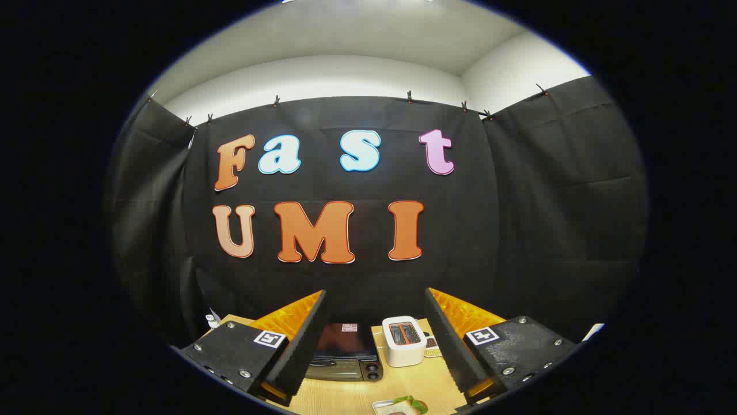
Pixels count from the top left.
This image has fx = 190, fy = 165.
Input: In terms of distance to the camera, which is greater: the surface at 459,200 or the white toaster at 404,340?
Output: the surface at 459,200
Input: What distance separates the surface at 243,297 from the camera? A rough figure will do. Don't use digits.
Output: seven hundred twenty-seven millimetres
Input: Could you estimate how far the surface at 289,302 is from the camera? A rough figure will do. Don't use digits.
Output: seven hundred thirty-eight millimetres
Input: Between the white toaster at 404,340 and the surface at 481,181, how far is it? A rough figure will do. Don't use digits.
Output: eight hundred eighty-four millimetres
